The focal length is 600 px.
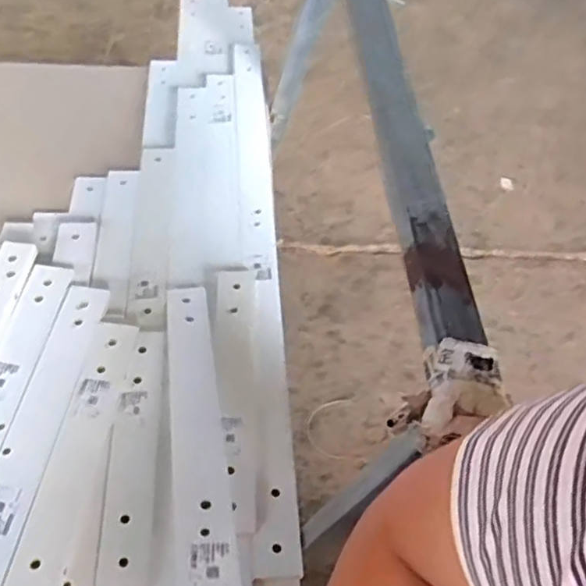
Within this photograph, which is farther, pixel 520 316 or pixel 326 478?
pixel 520 316

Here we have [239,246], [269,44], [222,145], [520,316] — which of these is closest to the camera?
[239,246]

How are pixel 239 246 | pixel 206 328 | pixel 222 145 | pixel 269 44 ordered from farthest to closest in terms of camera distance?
pixel 269 44
pixel 222 145
pixel 239 246
pixel 206 328

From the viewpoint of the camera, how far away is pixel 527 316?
5.747 ft

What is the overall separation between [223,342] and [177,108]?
23.74 inches

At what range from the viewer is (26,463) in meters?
0.710

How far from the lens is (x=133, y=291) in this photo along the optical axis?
3.059 ft

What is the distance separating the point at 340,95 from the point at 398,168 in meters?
1.579

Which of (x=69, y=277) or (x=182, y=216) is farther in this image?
(x=182, y=216)

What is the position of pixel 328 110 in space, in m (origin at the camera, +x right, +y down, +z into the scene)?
(0.120, -0.626, 2.090)

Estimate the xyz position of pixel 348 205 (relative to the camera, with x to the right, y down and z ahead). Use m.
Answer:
(0.172, -0.275, 1.911)

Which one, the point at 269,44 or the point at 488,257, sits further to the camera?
the point at 269,44

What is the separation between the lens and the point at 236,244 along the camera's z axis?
1.019 m

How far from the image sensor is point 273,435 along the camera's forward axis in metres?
0.800

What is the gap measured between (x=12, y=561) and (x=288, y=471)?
341mm

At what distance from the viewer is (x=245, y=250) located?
3.307 ft

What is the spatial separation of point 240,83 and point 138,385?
772mm

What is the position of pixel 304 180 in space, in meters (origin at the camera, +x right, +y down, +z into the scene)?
(0.037, -0.383, 2.067)

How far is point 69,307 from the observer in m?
0.859

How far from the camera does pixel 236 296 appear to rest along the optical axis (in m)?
0.917

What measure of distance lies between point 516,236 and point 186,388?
4.830ft

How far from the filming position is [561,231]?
6.435 feet

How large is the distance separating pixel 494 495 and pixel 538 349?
149.2cm
